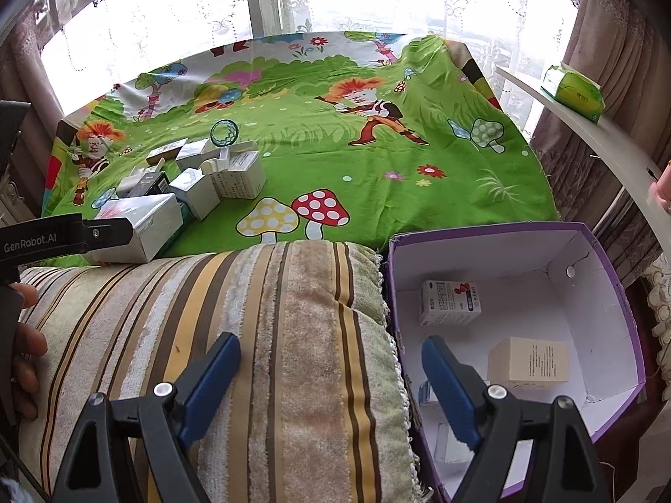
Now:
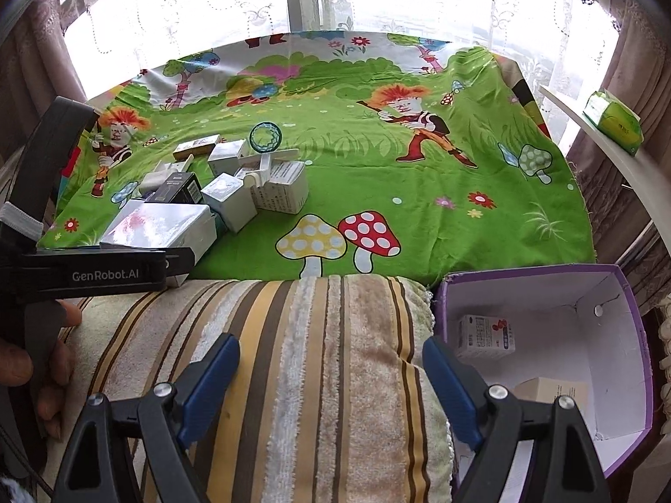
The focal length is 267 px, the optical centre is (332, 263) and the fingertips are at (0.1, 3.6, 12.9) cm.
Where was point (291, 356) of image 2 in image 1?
[233, 299]
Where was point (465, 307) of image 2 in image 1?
[424, 274]
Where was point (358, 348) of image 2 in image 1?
[294, 290]
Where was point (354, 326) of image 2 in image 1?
[292, 274]
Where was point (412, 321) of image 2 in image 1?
[353, 272]
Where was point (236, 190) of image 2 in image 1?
[199, 180]
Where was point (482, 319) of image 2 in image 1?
[443, 284]
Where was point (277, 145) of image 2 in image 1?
[235, 138]
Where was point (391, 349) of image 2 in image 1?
[327, 293]
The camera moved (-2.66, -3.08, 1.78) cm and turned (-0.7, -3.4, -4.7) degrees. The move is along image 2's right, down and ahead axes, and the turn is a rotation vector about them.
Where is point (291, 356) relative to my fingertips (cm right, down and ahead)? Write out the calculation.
Match in image 1: (233, 299)
Lens distortion: small
Without the rotation = (233, 299) rotated by (0.7, 3.4, 4.7) degrees = (248, 288)
Shift in y = 288 - 356 = -68 px
Pixels from centre = 288 - 263 = 25 px
Depth = (focal length * move down - pixels from centre * move ahead) / shift = (267 * (-3.08) - 25 * 1.78) / (-68) = (-822.36 - 44.5) / (-68) = -866.86 / (-68) = 12.7 cm
Right of the camera: about -2.0 cm
Down from the camera: about 4.7 cm
From the fingertips = (right, down, depth) - fingertips = (-2.0, 4.7, 12.7) - (0.1, 3.6, 12.9) = (-2.1, 1.1, -0.2) cm
Between the fingers? maybe
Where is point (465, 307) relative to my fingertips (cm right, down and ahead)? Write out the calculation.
Match in image 1: (424, 274)
Lens distortion: too large to triangulate
Depth by eye: about 25.5 cm
Right of the camera: about 14.1 cm
Down from the camera: about 4.8 cm
From the fingertips = (right, down, depth) - fingertips = (14.1, 4.8, 25.5) - (0.1, 3.6, 12.9) = (14.0, 1.2, 12.6) cm
Between the fingers? no
